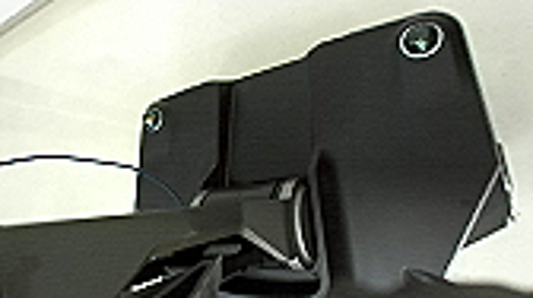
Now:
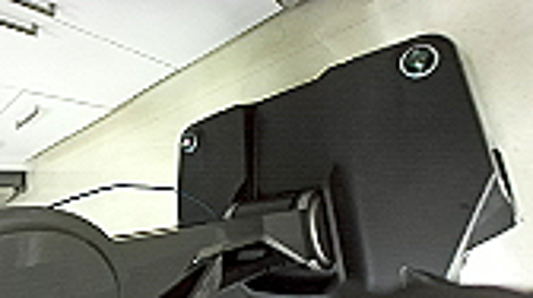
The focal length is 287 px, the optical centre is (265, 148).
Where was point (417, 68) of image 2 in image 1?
[417, 46]
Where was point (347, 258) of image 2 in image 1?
[331, 257]
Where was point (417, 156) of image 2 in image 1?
[415, 147]
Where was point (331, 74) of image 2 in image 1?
[320, 51]
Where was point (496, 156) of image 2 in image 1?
[498, 150]
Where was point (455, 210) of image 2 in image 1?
[454, 208]
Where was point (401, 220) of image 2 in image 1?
[394, 216]
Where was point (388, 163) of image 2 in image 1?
[383, 153]
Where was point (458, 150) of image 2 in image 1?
[460, 142]
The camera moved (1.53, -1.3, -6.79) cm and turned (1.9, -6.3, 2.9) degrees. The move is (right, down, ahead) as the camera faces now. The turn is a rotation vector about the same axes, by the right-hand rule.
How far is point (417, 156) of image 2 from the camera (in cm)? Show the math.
In image 1: (415, 147)
Lens distortion: small
With the camera's turn undone = (415, 147) rotated by (-1.9, 6.3, -2.9) degrees = (458, 148)
Shift in x = 458 − 417 = 41 px
Pixels from centre = 458 − 265 = 193 px
Depth = (focal length × move right − pixels from centre × move ahead) / shift = (287 × 1.53 − 193 × (-6.79)) / 41 = (439.11 − (-1310.47)) / 41 = 1749.58 / 41 = 42.7 cm
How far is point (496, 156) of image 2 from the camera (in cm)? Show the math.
In image 1: (498, 150)
Lens distortion: small
With the camera's turn undone = (498, 150) rotated by (-1.9, 6.3, -2.9) degrees = (556, 146)
Shift in x = 556 − 496 = 60 px
Pixels from centre = 556 − 265 = 291 px
Depth = (focal length × move right − pixels from centre × move ahead) / shift = (287 × 1.53 − 291 × (-6.79)) / 60 = (439.11 − (-1975.89)) / 60 = 2415 / 60 = 40.2 cm
